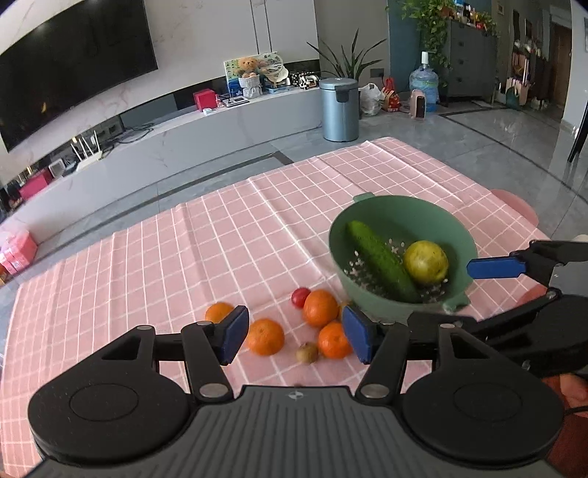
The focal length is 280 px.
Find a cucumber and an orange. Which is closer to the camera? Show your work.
Cucumber: pixel (382, 263), depth ≈ 34.0 cm
Orange: pixel (266, 334), depth ≈ 29.8 cm
Comparison: 29.8 < 34.0
Closer to the camera: orange
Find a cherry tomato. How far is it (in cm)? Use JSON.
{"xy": [298, 296], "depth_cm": 34.9}
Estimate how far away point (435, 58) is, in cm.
189.3
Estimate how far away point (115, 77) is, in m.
1.159
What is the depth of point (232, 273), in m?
0.416
